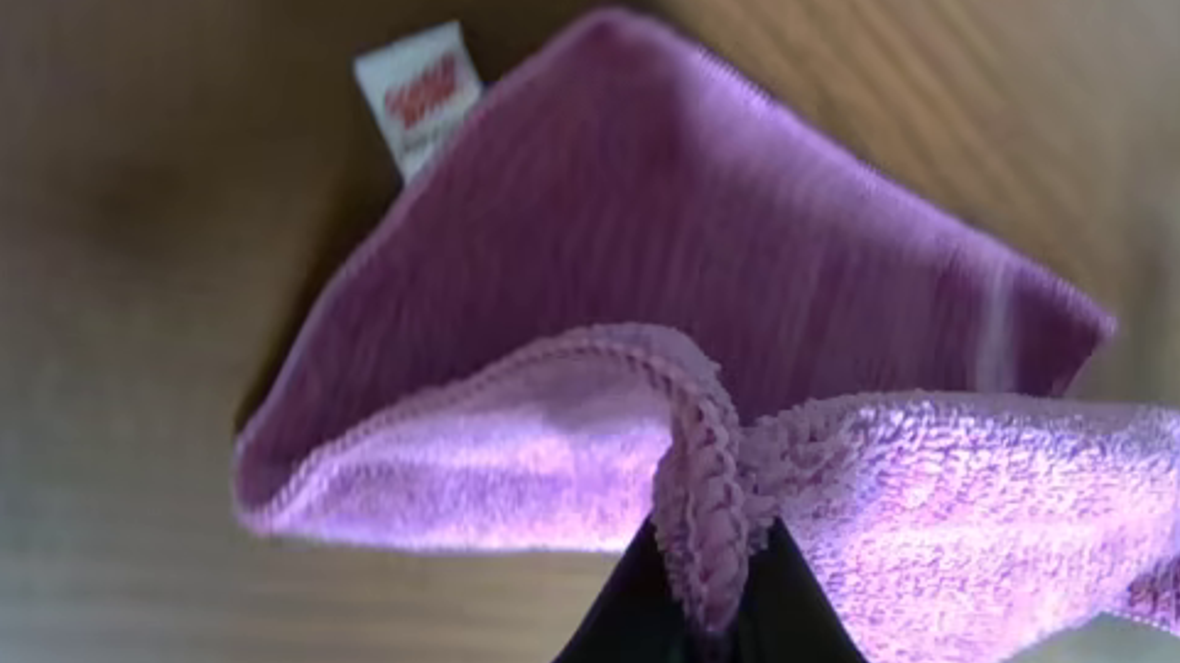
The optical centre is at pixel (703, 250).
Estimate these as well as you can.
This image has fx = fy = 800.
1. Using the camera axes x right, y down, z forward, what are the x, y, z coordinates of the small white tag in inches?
(-2.2, -1.3, 6.0)
